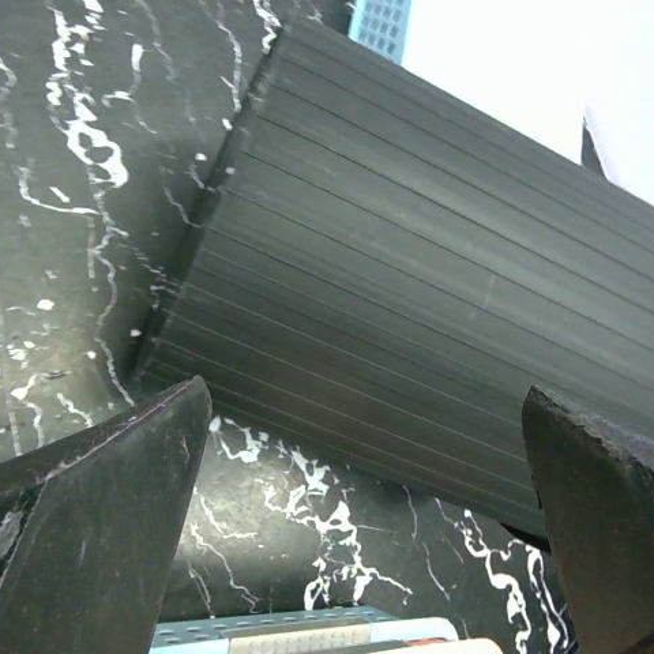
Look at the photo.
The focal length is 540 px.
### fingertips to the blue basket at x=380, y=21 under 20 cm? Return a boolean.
False

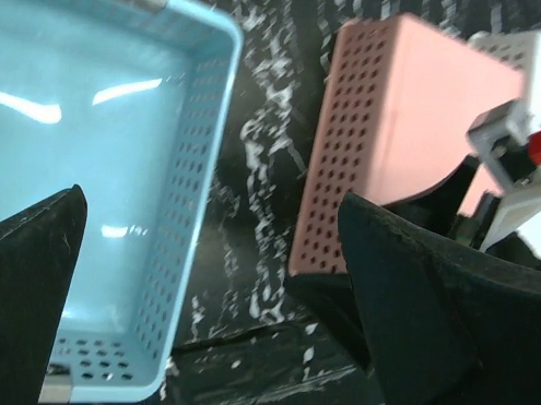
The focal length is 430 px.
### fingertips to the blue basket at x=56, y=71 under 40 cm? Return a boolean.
True

